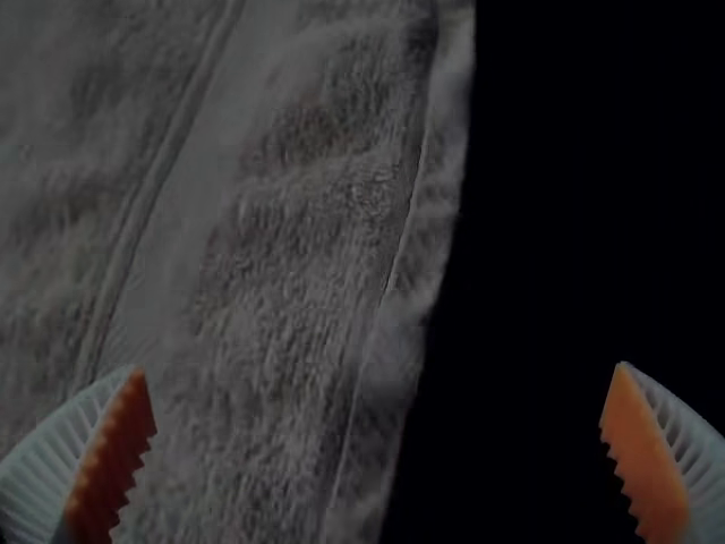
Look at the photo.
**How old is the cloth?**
Can't tell from the photo.

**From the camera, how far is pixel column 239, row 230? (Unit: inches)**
6.3

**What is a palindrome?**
A palindrome is a word or phrase that reads the same forwards and backwards, such as "level".

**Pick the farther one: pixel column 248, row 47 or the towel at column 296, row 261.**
pixel column 248, row 47

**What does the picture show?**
A dimly lit grey, textured cloth that looks like a towel lies beside a black area, with two ridged gripper fingers at the lower corners.

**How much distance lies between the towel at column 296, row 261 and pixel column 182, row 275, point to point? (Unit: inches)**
1.2

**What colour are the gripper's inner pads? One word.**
Orange

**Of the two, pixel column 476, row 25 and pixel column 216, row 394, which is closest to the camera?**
pixel column 216, row 394

